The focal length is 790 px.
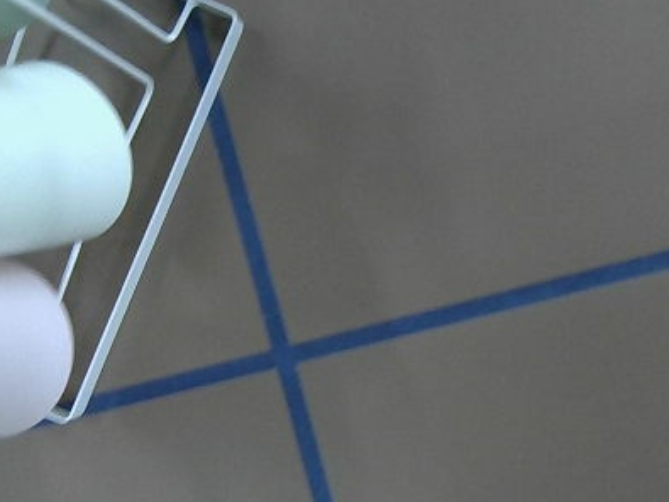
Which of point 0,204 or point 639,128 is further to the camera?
point 639,128

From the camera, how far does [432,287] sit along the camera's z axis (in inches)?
15.53

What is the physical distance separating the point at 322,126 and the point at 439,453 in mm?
176

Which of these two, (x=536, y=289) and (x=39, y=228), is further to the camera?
(x=536, y=289)

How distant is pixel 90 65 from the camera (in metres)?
0.418

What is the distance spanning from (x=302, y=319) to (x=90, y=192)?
13.5 centimetres

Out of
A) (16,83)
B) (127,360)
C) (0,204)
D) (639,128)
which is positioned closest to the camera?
(0,204)

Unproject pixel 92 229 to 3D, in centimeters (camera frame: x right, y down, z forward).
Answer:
(-9.6, -0.8, 32.1)

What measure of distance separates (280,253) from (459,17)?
0.149 meters

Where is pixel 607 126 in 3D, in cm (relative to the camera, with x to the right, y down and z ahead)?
(13.6, -6.2, 38.7)

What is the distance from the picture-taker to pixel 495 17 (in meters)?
0.396

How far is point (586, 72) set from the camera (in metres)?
0.390

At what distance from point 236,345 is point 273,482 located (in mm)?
72

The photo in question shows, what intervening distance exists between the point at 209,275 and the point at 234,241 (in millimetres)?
22

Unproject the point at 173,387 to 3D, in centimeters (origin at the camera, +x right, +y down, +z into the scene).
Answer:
(-8.2, 7.0, 40.8)

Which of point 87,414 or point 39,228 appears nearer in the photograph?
point 39,228

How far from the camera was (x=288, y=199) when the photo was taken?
405 millimetres

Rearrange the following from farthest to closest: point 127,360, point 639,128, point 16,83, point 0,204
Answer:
point 127,360, point 639,128, point 16,83, point 0,204

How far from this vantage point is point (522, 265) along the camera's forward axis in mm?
389

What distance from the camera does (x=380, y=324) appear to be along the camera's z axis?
397 mm

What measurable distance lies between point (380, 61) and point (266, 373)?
0.168 metres

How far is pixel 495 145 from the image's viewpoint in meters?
0.394

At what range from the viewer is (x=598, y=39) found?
390 millimetres
